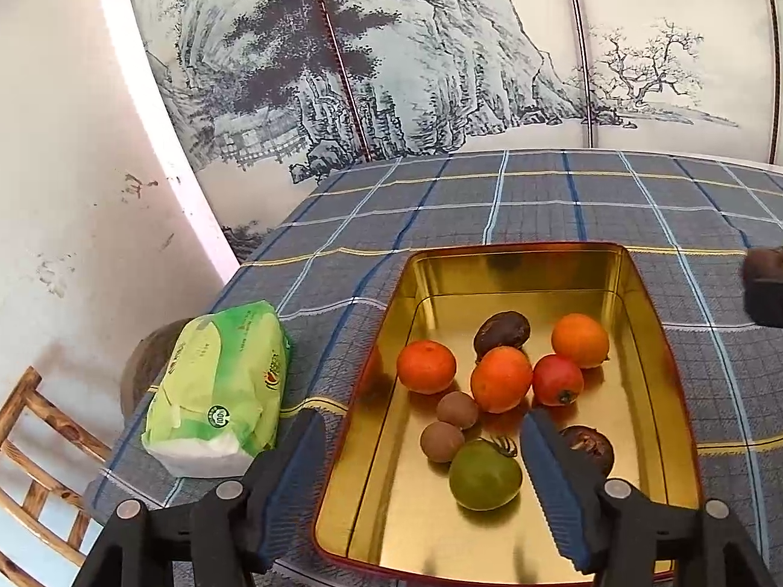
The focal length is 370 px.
range to the green tissue pack - 218 millimeters
estimated depth of the gold tin tray - 192 millimeters
viewer distance to the large orange at pixel (503, 374) - 210 millimeters
the large orange at pixel (503, 374)_width - 34 millimeters
